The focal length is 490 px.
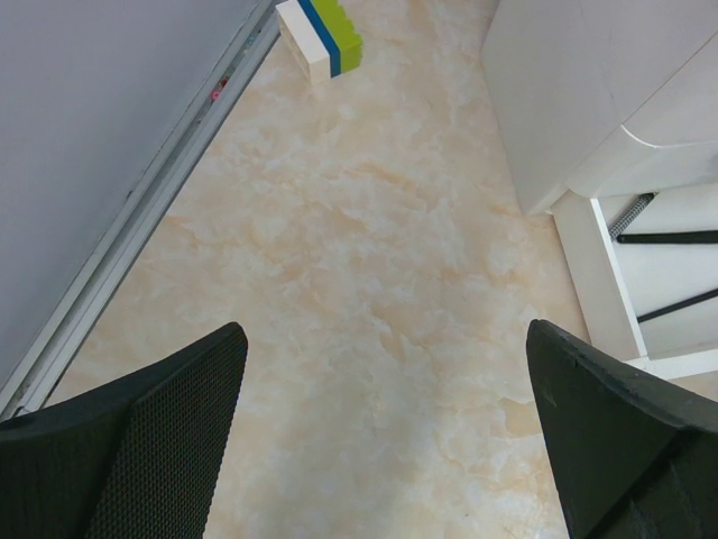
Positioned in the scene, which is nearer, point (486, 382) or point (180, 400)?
point (180, 400)

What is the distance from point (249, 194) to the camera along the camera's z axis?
405 mm

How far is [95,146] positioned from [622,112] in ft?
1.209

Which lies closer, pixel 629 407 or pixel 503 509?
pixel 629 407

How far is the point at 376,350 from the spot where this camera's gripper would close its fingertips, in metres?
0.231

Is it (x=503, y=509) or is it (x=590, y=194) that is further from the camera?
(x=503, y=509)

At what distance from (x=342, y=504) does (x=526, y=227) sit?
261 mm

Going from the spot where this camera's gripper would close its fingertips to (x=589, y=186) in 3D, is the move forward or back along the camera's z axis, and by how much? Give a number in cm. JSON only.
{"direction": "forward", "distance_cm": 16.6}

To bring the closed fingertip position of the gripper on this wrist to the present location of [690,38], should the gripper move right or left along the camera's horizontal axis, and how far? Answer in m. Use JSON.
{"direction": "right", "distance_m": 0.135}

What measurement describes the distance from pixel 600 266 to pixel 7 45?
391 mm

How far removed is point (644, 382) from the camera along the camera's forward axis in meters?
0.092

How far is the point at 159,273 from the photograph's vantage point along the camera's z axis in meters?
0.388

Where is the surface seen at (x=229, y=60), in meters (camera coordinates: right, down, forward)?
(-0.127, -0.206, 0.483)

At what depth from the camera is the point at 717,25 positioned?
0.607 ft

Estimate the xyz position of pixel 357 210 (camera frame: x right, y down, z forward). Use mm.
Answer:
(-1, -49, 403)

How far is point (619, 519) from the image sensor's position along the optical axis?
0.287 ft

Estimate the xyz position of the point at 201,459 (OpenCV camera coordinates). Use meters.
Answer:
(-0.037, 0.044, 0.115)

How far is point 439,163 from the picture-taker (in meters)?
0.414

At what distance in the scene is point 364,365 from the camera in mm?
373

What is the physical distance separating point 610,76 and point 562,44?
56mm

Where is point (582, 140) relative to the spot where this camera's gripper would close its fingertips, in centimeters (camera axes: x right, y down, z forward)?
(13.1, -9.9, 14.4)

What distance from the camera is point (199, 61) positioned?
45.6cm

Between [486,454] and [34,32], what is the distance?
403 mm

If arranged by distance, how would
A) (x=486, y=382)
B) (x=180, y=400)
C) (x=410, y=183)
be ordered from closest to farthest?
1. (x=180, y=400)
2. (x=486, y=382)
3. (x=410, y=183)

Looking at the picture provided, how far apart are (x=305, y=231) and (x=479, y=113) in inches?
7.39

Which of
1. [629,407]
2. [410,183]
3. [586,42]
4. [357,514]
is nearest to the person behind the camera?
[629,407]

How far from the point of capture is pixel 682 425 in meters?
0.069
